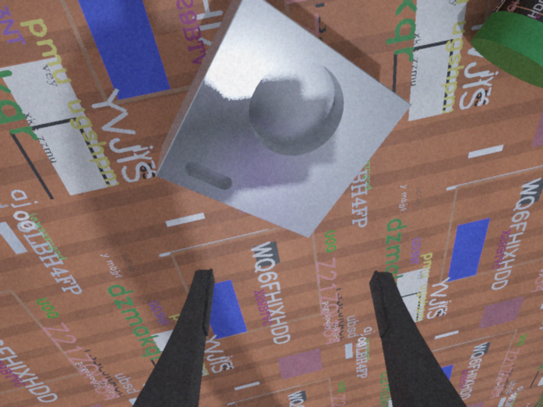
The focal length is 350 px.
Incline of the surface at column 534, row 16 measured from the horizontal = 59 deg
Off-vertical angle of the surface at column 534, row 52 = 55 deg
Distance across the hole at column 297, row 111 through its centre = 5 cm
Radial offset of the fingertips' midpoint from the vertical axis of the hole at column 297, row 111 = 4 cm
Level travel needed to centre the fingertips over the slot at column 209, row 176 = 3 cm
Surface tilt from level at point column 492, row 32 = 87 deg
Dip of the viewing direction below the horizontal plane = 56 deg
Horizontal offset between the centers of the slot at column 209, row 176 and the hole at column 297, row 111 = 6 cm
